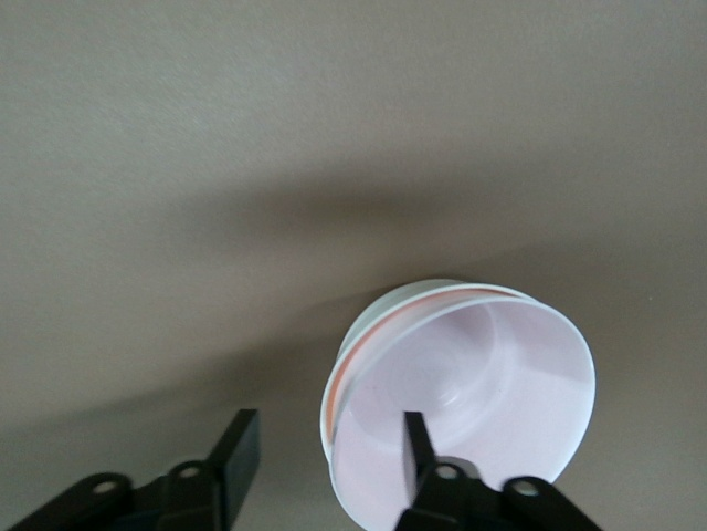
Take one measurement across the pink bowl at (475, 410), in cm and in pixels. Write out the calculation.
True span ≈ 11.4 cm
Edge pixels: (320, 431), (589, 350)
Span in pixels = √((589 - 320)² + (431 - 350)²) = 281 px
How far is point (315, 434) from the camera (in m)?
0.23
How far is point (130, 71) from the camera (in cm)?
16.8
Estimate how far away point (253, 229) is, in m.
0.19
